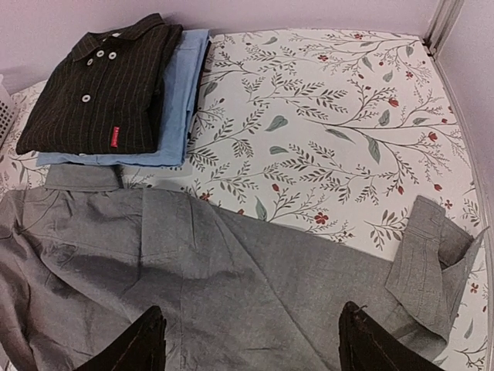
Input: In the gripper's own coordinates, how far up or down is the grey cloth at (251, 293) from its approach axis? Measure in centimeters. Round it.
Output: down by 13
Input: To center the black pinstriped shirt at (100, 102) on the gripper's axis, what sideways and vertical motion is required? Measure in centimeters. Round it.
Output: left by 19; up by 6
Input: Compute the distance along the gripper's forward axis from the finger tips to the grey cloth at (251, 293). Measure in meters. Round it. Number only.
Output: 0.13
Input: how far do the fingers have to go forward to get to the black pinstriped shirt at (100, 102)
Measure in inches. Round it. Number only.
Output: 9
